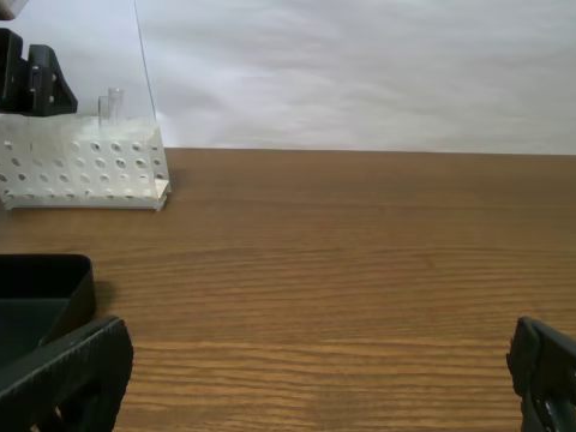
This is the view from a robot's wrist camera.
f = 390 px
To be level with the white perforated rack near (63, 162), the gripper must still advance 32.9 cm.
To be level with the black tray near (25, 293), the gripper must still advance 18.4 cm.
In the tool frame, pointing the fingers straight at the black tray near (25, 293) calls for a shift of 25.2 cm left and 13.8 cm down.
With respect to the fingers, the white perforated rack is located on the left.
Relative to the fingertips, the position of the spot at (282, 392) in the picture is lower.
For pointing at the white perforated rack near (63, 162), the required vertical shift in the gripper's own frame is down.
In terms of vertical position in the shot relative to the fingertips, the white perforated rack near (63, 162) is further up.
